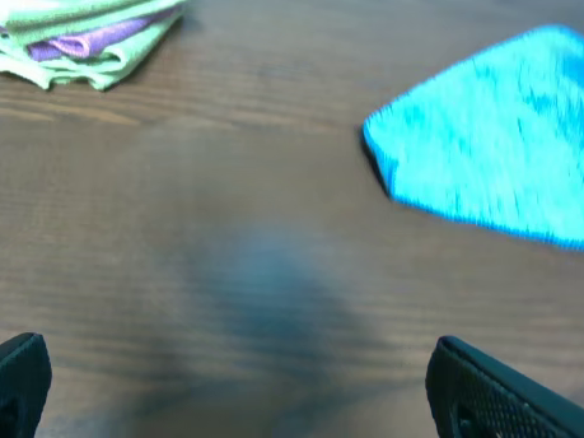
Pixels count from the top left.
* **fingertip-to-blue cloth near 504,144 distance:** 323 mm.
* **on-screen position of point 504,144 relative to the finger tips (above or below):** Above.
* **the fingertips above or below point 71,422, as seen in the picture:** Above.
